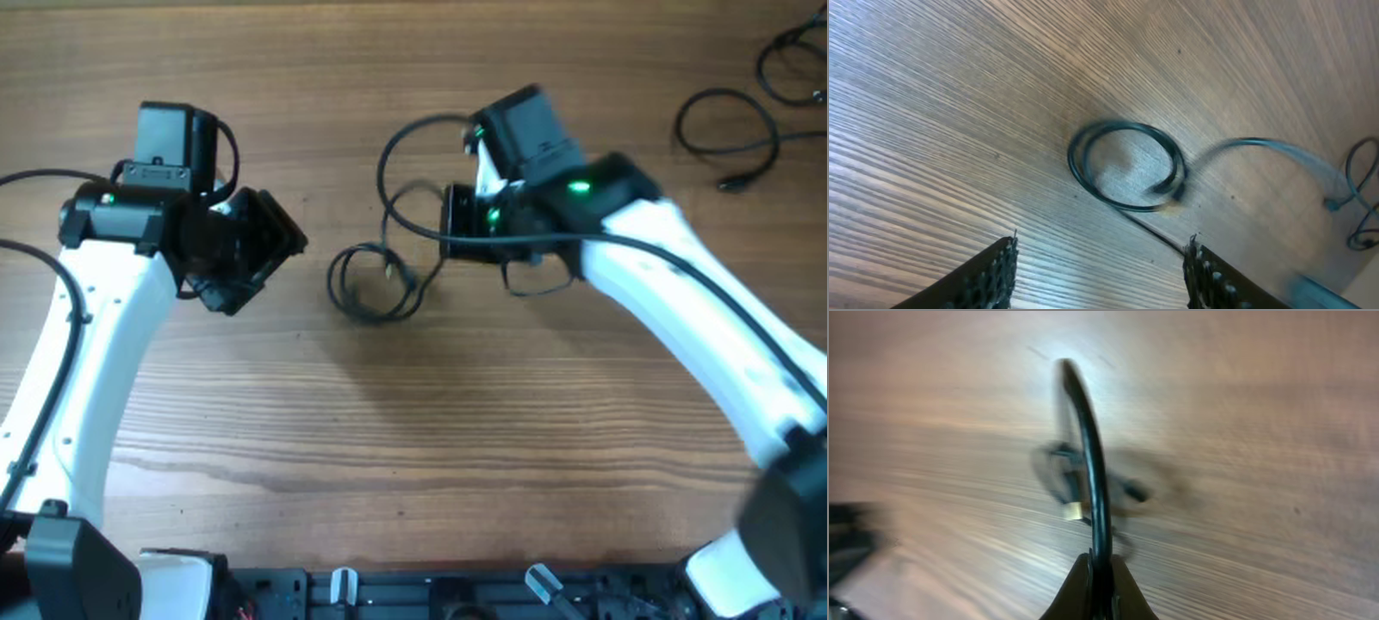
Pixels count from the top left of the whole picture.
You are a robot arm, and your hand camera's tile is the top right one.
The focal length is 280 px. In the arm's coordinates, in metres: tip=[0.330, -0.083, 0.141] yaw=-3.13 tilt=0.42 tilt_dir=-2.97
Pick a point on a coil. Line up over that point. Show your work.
Coil: at (1125, 165)
Where the gripper would land: (1026, 129)
Error right in the image ≈ 0.093 m
Error up in the image ≈ -0.048 m
Image right, in the arm's axes = (cos(yaw), sin(yaw)) = (cos(-3.13), sin(-3.13)) = (-1.000, -0.012)
Image up, in the arm's axes = (-sin(yaw), cos(yaw)) = (0.012, -1.000)
Move = error right * image right + error up * image up = 0.093 * (-1.000, -0.012) + (-0.048) * (0.012, -1.000) = (-0.094, 0.047) m
Goal = tip + move = (0.330, -0.083) + (-0.094, 0.047) = (0.236, -0.036) m
Length of the move = sqrt((-0.094)^2 + 0.047^2) = 0.105 m
Lined up before the move (within 0.02 m)? 0.105 >= 0.02, so no
